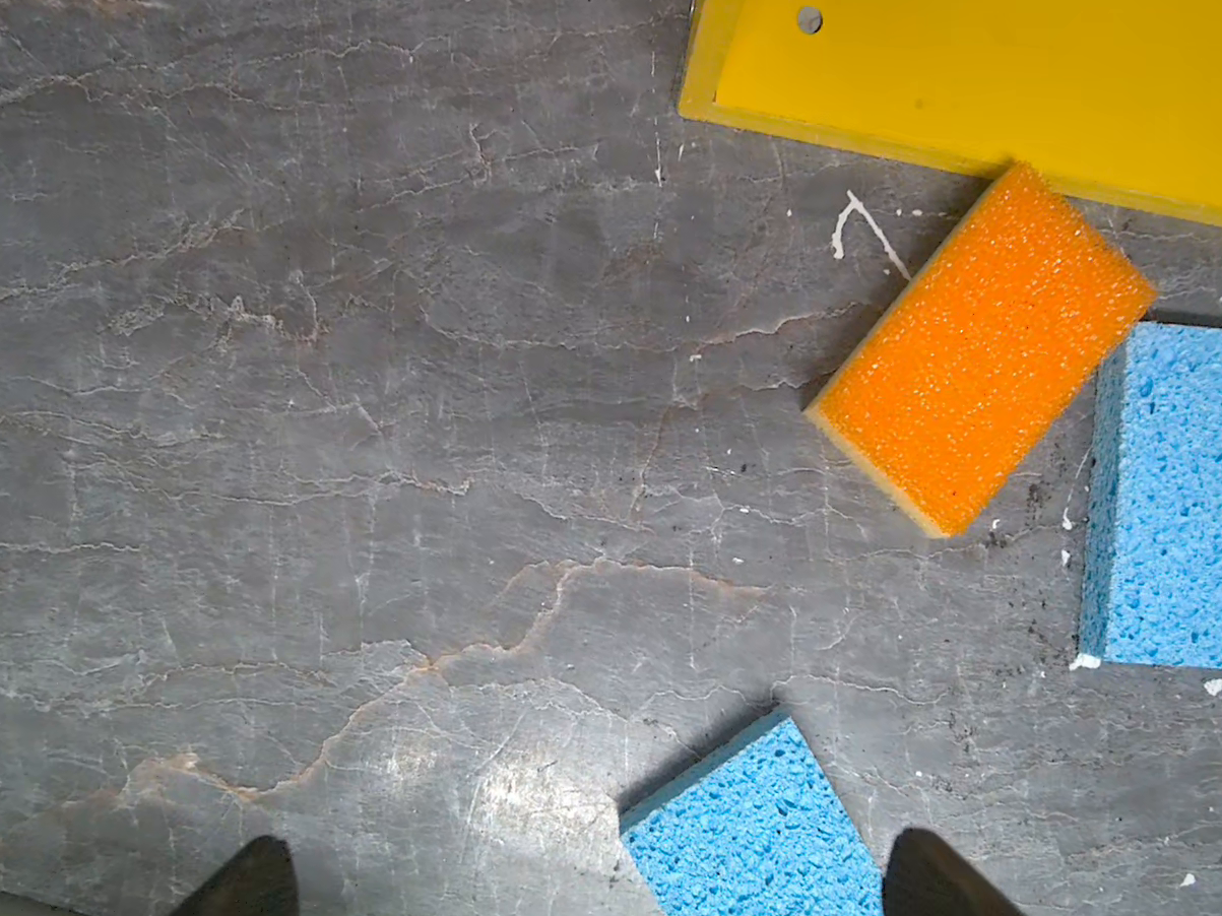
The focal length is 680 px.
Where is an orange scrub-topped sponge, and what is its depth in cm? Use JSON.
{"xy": [1023, 303], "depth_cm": 25.2}
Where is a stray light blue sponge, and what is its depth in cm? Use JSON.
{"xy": [746, 844], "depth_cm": 25.1}
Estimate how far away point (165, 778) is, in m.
0.265
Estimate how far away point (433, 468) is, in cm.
26.7
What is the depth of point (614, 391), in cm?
26.8
